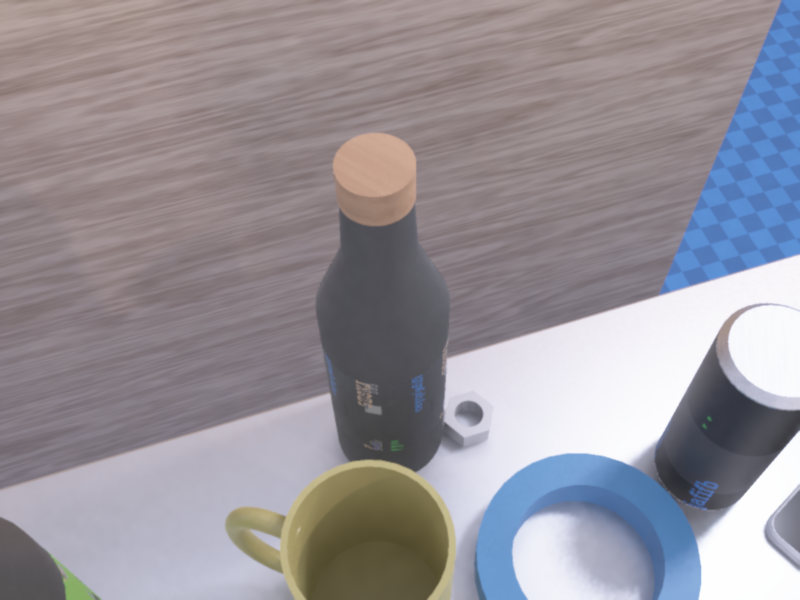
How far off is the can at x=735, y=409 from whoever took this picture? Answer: 40.5cm.
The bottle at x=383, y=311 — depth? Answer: 37.8cm.
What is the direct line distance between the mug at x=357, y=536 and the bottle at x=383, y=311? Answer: 15.4cm.
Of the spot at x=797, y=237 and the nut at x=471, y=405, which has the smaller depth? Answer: The nut at x=471, y=405.
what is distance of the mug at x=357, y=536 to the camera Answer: 47.7cm.
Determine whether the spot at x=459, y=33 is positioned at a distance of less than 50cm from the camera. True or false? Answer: False.
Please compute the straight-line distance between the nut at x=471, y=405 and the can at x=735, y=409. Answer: 16.2cm.
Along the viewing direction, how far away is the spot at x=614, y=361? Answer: 54.8cm.
